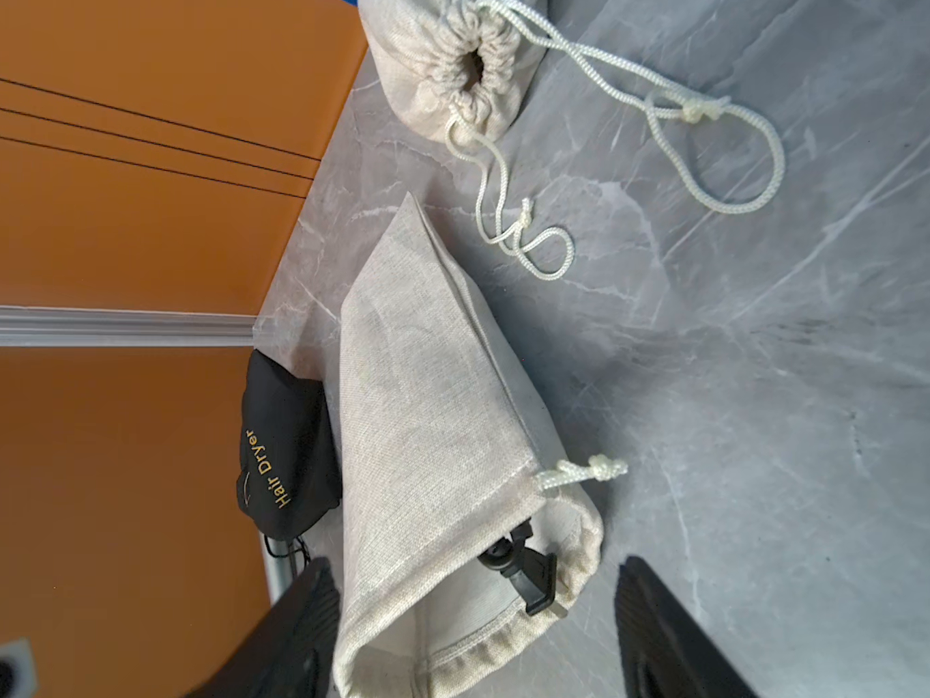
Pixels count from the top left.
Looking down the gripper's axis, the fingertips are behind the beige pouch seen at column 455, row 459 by 10 centimeters.
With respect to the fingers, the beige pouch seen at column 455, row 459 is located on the left.
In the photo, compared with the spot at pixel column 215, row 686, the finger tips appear higher.
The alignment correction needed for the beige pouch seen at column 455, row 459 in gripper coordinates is 1 centimeter to the left and 6 centimeters down.
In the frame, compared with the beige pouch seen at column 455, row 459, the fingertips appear lower.
